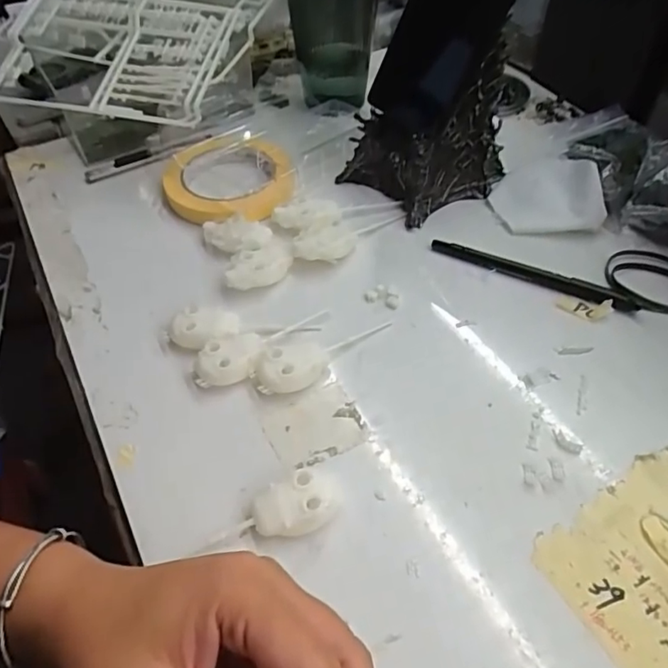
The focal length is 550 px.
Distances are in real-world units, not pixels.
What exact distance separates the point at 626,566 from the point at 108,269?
0.449 meters

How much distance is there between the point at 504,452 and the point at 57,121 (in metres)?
0.530

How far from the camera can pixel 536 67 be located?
579mm

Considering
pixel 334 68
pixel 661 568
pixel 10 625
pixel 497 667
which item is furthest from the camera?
pixel 334 68

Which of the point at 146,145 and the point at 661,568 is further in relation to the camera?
the point at 146,145

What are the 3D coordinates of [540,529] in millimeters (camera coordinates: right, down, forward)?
(105, 99, 282)

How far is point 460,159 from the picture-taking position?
1.455 ft

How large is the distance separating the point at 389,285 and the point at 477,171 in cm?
13.8

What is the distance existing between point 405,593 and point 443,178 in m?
0.311

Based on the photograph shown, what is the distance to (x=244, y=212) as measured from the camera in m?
0.436

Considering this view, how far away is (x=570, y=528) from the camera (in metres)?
0.282

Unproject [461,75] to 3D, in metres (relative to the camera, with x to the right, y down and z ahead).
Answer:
(0.092, -0.186, 0.398)

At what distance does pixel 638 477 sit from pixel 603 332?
10.2 cm

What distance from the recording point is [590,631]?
25.3 cm

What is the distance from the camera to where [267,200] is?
444 millimetres

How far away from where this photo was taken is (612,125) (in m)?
0.455

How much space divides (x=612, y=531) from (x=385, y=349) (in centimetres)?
16.1

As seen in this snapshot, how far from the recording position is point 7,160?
514 mm

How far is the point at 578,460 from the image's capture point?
305mm

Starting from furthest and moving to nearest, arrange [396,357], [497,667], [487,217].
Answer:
[487,217] → [396,357] → [497,667]

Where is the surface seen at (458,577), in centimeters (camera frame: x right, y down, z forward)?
(6.0, 11.8, 26.8)

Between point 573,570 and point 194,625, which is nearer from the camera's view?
point 194,625
